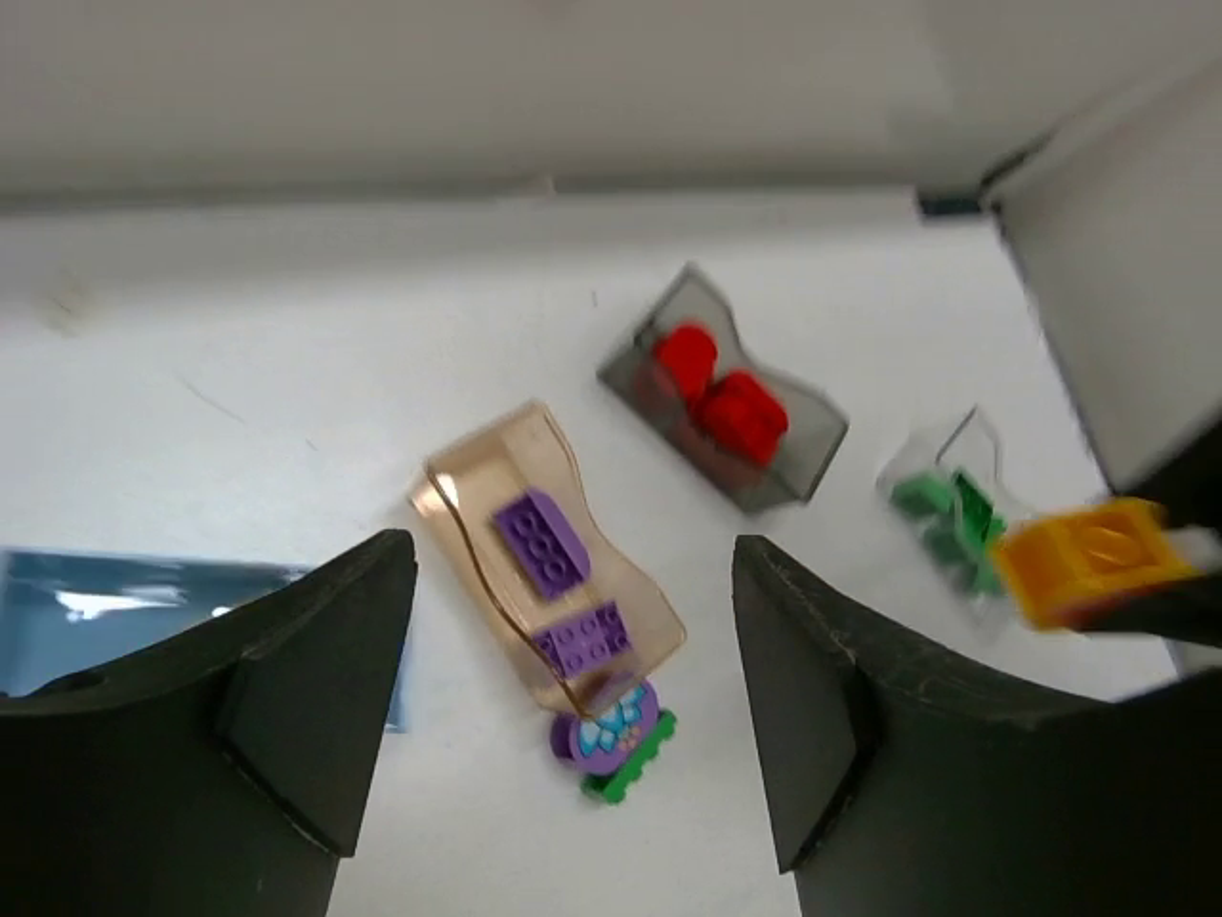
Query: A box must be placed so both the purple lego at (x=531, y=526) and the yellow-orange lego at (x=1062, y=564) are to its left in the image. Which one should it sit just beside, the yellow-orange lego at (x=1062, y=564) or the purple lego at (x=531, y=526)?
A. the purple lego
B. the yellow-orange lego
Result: B. the yellow-orange lego
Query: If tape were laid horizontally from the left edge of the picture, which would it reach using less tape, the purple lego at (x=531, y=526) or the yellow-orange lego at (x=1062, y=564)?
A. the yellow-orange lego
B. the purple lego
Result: B. the purple lego
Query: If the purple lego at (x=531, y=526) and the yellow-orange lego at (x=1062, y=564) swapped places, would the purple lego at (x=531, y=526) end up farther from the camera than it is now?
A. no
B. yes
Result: A. no
